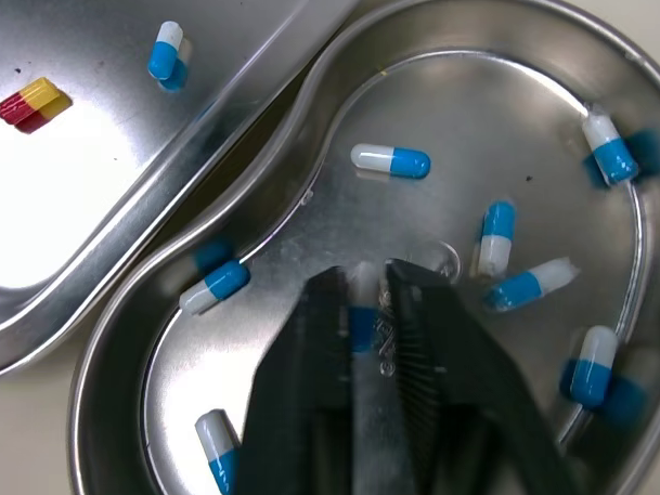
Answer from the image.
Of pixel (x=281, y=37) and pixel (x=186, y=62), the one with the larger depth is pixel (x=186, y=62).
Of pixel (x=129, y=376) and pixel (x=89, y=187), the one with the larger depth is pixel (x=89, y=187).
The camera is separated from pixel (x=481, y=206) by 4.8 inches.
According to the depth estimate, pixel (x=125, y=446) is 4.1 inches from the camera.
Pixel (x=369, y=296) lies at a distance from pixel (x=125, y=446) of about 2.9 inches.
